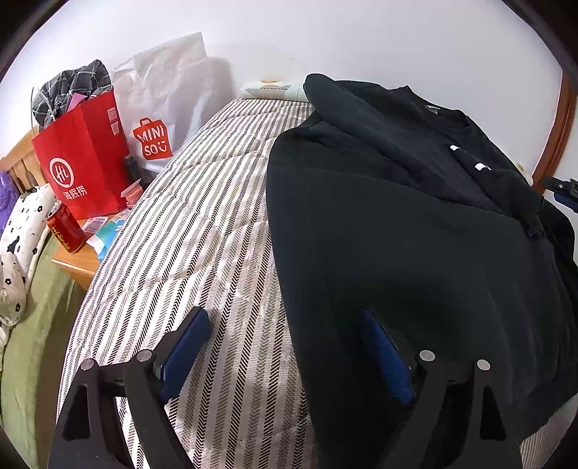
[request] What is the depth value of the white Miniso bag at (163,115) in cm? A rough figure will do. Write numbers in words.
[reply] Thirty-two centimetres.
[request] From this vantage point, how far off is the black sweatshirt at (415,231) in cm? A rough figure will do. Write numbers in words.
[reply] Fourteen centimetres.
[request] What's the distance from my viewpoint to the white packet at (271,88) in cm? A rough figure will do. Write numbers in words.
[reply] Thirty-five centimetres.
[request] dist the black sweatshirt at (415,231) to the white Miniso bag at (163,115) in cm? A rough figure will do. Write numbers in words.
[reply] Forty-five centimetres.
[request] Depth of the striped bed at (202,231) from the viewer in cm? A rough figure will do. Write numbers in words.
[reply] Sixteen centimetres.
